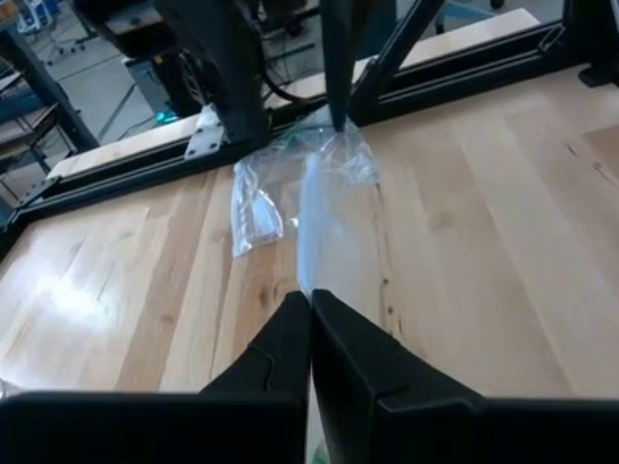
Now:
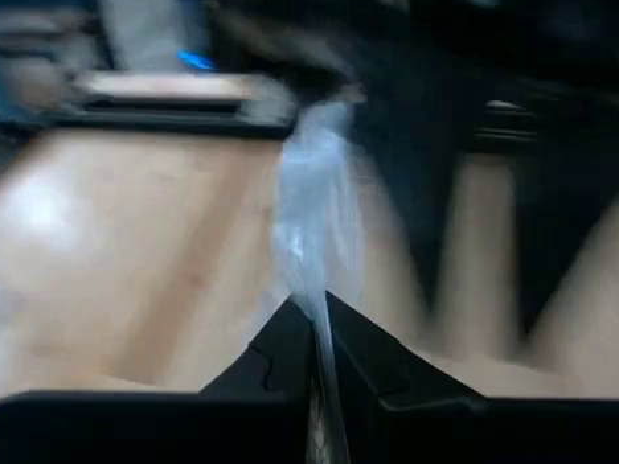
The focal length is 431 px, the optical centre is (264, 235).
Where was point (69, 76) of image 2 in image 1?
[47, 170]
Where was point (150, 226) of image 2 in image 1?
[118, 283]
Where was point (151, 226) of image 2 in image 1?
[119, 282]
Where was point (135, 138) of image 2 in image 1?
[96, 206]
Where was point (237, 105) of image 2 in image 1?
[184, 146]
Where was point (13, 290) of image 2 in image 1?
[5, 380]
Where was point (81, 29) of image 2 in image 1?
[51, 125]
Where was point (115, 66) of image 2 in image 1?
[84, 148]
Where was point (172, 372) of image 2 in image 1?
hidden
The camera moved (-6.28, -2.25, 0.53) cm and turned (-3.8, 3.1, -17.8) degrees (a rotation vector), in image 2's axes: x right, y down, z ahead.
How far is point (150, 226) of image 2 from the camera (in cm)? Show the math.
Match in image 1: (118, 283)
Lens distortion: small
Without the rotation = (118, 283) rotated by (3.8, -3.1, 17.8) degrees = (89, 204)
Parallax in x = 89 − 150 = -61 px
Pixels from centre = 89 − 264 = -175 px
Depth = (focal length × move right − pixels from centre × move ahead) / parallax = (431 × (-6.28) − (-175) × 0.53) / (-61) = (-2706.68 − (-92.75)) / (-61) = -2613.93 / (-61) = 42.9 cm
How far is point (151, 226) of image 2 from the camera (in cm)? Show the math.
Match in image 1: (119, 282)
Lens distortion: small
Without the rotation = (119, 282) rotated by (3.8, -3.1, 17.8) degrees = (90, 203)
Parallax in x = 90 − 151 = -61 px
Pixels from centre = 90 − 264 = -174 px
Depth = (focal length × move right − pixels from centre × move ahead) / parallax = (431 × (-6.28) − (-174) × 0.53) / (-61) = (-2706.68 − (-92.22)) / (-61) = -2614.46 / (-61) = 42.9 cm
